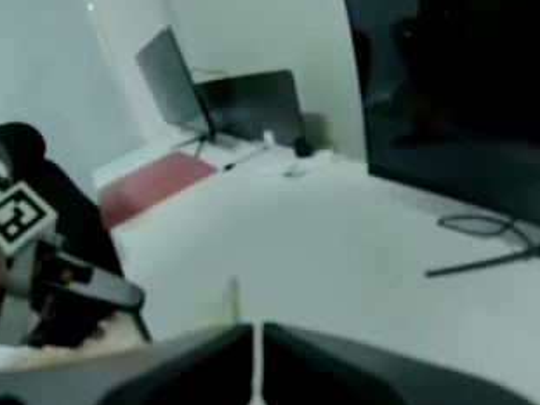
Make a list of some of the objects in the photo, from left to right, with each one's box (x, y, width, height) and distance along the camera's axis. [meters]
1. red desk mat: [97, 153, 118, 76], 0.863 m
2. small black monitor: [137, 28, 77, 111], 0.823 m
3. small black monitor: [198, 70, 106, 76], 0.890 m
4. black cable: [438, 214, 97, 35], 0.348 m

